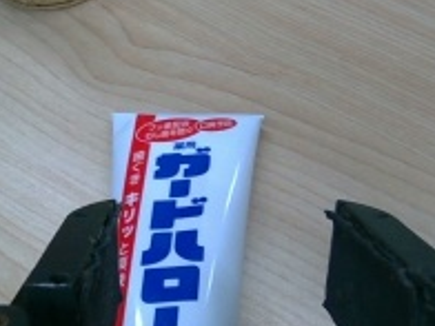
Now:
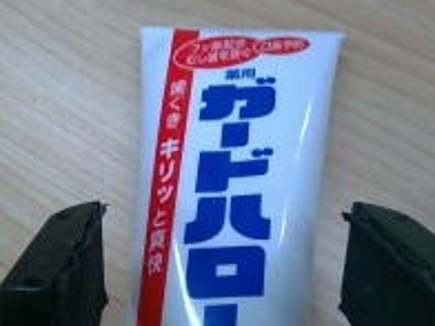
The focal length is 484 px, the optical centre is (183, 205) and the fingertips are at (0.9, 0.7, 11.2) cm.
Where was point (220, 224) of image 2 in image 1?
[167, 251]
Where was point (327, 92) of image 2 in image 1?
[250, 157]
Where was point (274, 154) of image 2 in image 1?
[207, 201]
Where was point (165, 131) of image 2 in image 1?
[128, 187]
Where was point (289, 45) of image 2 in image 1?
[221, 124]
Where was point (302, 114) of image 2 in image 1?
[232, 173]
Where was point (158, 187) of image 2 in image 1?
[123, 226]
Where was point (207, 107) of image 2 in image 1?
[160, 169]
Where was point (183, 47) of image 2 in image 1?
[143, 127]
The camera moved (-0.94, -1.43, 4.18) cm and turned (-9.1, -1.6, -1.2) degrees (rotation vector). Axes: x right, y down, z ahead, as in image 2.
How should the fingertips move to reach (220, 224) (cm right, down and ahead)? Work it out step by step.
In image 1: (167, 251)
Lens distortion: small
Corrected for the turn = (167, 251) rotated by (9.1, 1.6, 1.2) degrees = (180, 174)
Parallax in y = 174 − 224 = -50 px
Pixels from centre = 174 − 205 = -31 px
Depth = (focal length × move down − pixels from centre × move ahead) ÷ parallax = (484 × (-1.43) − (-31) × 4.18) ÷ (-50) = (-692.12 − (-129.58)) ÷ (-50) = -562.54 ÷ (-50) = 11.3 cm
Right of the camera = (x − centre x) × depth ÷ focal length = (220 − 183) × 11.3 ÷ 484 = 0.9 cm
Down from the camera = (y − centre y) × depth ÷ focal length = (224 − 205) × 11.3 ÷ 484 = 0.4 cm
Offset = (right, down, depth) − fingertips = (0.9, 0.4, 11.3) − (0.9, 0.7, 11.2) = (0.0, -0.3, 0.1) cm
Between the fingers? yes
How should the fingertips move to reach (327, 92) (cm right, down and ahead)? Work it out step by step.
In image 1: (250, 157)
Lens distortion: small
Corrected for the turn = (250, 157) rotated by (9.1, 1.6, 1.2) degrees = (268, 79)
Parallax in x = 268 − 327 = -59 px
Pixels from centre = 268 − 183 = 85 px
Depth = (focal length × move right − pixels from centre × move ahead) ÷ parallax = (484 × (-0.94) − 85 × 4.18) ÷ (-59) = (-454.96 − 355.3) ÷ (-59) = -810.26 ÷ (-59) = 13.7 cm
Right of the camera = (x − centre x) × depth ÷ focal length = (327 − 183) × 13.7 ÷ 484 = 4.1 cm
Down from the camera = (y − centre y) × depth ÷ focal length = (92 − 205) × 13.7 ÷ 484 = -3.2 cm
Offset = (right, down, depth) − fingertips = (4.1, -3.2, 13.7) − (0.9, 0.7, 11.2) = (3.2, -3.9, 2.5) cm
Between the fingers? no
